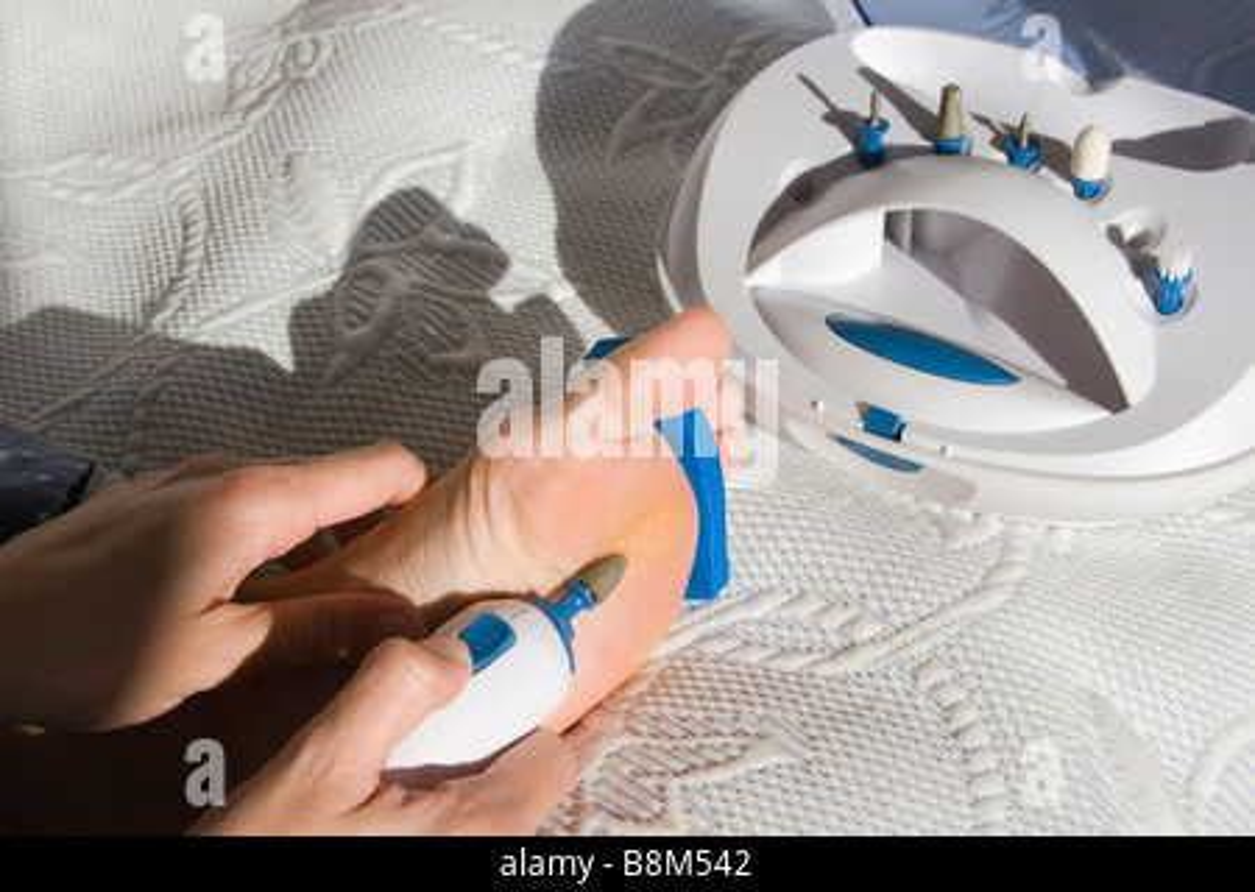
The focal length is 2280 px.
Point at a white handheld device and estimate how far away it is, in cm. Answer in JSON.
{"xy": [508, 673], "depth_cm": 70.6}
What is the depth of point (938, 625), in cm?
78.8
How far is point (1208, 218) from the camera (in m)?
0.86
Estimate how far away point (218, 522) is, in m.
0.72
